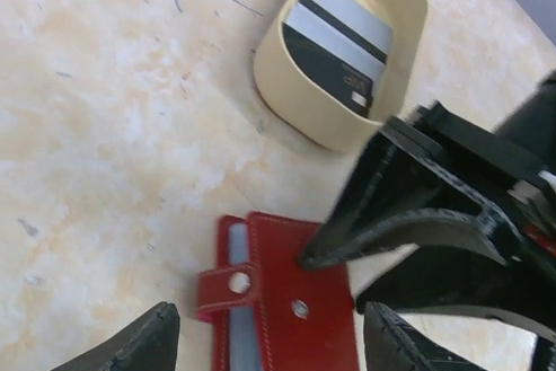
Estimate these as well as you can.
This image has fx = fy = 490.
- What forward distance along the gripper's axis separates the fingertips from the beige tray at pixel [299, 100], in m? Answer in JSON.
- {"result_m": 0.185}
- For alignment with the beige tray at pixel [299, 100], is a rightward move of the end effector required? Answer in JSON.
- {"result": true}
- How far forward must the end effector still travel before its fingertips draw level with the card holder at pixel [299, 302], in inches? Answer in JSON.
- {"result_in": 2.3}
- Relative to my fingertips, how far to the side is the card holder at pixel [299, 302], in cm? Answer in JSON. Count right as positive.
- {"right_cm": 1.5}
